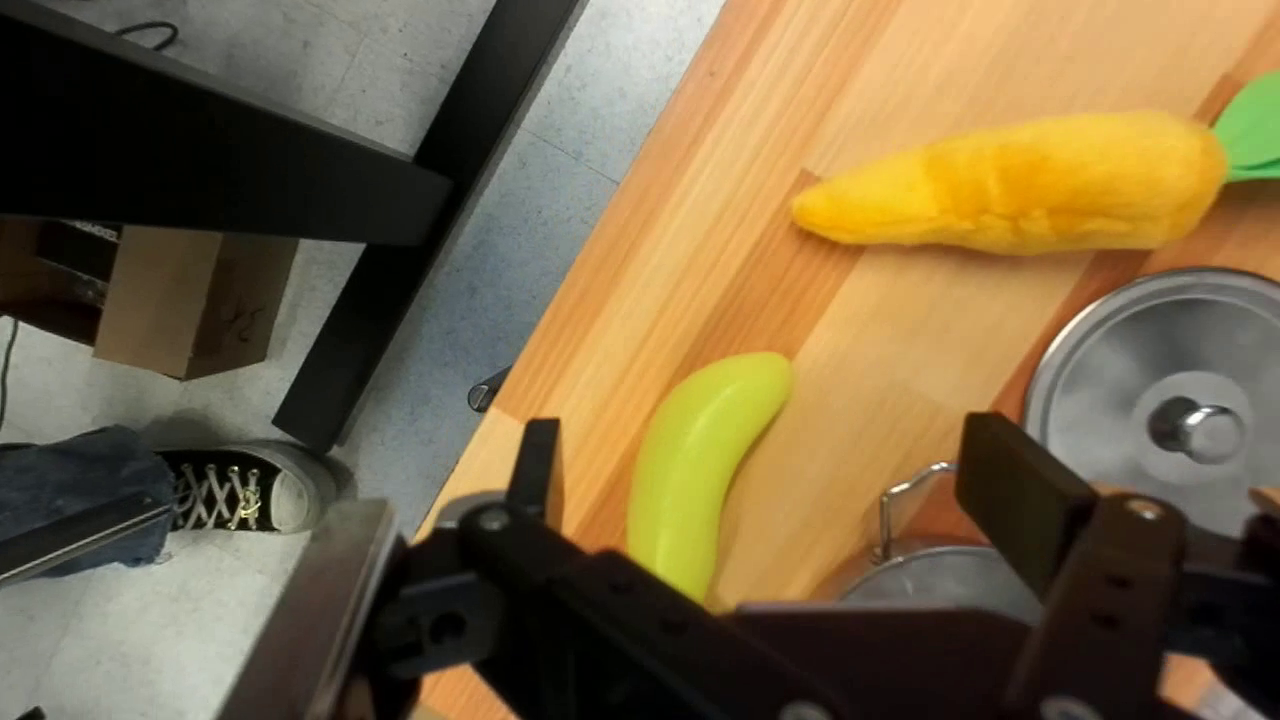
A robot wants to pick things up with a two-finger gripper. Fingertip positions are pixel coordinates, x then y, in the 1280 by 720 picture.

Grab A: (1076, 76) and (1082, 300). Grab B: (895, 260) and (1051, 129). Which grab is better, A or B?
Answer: A

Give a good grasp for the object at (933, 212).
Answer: [[969, 292], [974, 97]]

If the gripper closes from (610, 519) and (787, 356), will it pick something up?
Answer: No

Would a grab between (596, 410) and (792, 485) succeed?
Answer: Yes

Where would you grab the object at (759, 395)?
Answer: [[617, 414], [770, 480]]

